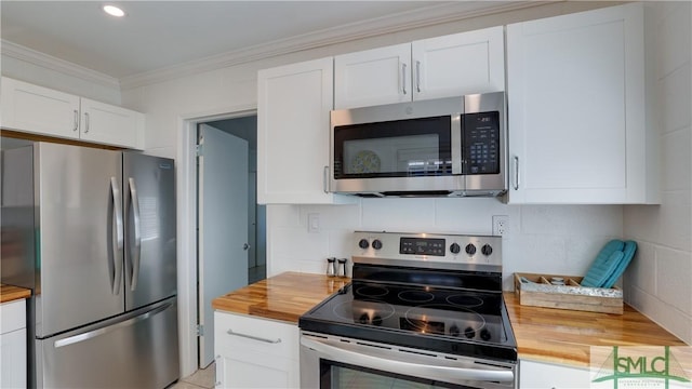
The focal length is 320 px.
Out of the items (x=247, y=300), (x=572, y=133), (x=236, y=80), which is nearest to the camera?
(x=572, y=133)

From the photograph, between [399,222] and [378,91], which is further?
[399,222]

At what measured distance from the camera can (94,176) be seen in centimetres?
193

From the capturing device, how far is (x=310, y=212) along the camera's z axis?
2072 millimetres

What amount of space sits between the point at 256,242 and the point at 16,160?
4357mm

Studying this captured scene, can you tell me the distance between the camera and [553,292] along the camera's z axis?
53.4 inches

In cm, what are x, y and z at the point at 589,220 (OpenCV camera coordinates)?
(116, 13, 150)

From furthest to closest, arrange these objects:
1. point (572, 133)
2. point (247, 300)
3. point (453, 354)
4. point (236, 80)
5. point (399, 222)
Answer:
point (236, 80) > point (399, 222) > point (247, 300) > point (572, 133) > point (453, 354)

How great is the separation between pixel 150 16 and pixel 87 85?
127cm

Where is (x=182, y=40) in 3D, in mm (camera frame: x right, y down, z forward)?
(-1077, -1013, 2074)

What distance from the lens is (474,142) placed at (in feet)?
4.30

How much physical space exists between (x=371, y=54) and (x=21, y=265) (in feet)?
7.32

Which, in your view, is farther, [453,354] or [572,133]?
[572,133]

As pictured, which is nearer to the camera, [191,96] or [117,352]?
[117,352]

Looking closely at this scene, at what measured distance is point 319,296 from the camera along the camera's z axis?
157cm

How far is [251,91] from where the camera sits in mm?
2264

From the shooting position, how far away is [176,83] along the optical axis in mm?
2541

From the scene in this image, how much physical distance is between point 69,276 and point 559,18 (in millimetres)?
2763

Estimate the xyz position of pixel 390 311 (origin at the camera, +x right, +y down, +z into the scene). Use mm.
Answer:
(192, 502, 1351)

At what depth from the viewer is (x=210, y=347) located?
8.77 ft

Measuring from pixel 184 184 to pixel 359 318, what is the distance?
1925 mm

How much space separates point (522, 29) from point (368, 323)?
1356 millimetres

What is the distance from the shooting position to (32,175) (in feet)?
5.63
